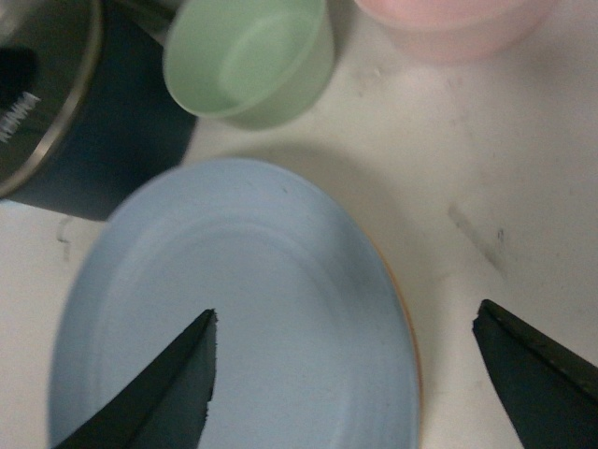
Which side edge, right or left, could the pink bowl seen at x=434, y=30 reach with the shorter sideways trip? right
If the photo were rotated a quarter turn counterclockwise, would the pink bowl seen at x=434, y=30 end up nearer the bottom or top? top
